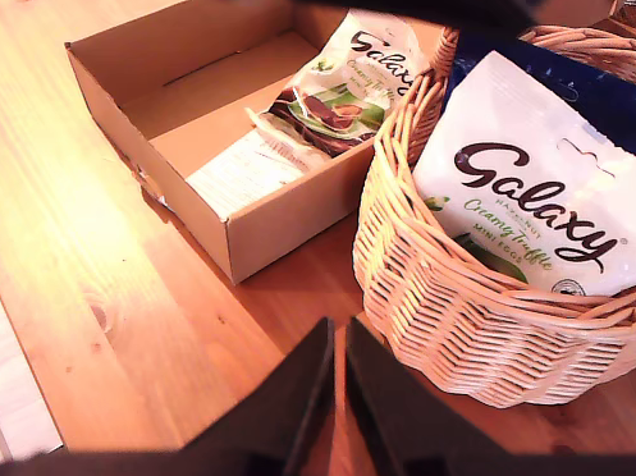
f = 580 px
closest to cam between the white Galaxy bag located at column 550, row 206 and the surface at column 254, row 113?
the white Galaxy bag located at column 550, row 206
Which one is more distant from the lens: the cardboard box located at column 155, row 97 or the dark blue bag located at column 603, row 97?
The cardboard box is more distant.
Along the camera's optical axis, how much farther is the pale flat packet located at column 248, row 168 than the woven basket located at column 476, row 315?
About 16.2 centimeters further away.
What is the depth value of the surface at column 393, row 8?
The depth is 19.1 centimeters.
Need depth of the surface at column 246, row 262 from the camera.
35.7 centimeters.
Looking at this photo, what's the depth of the surface at column 318, row 44?
50.6 centimeters from the camera.
Between the surface at column 104, row 338 and the surface at column 447, row 12, which is nearer the lens?
I'd say the surface at column 447, row 12.
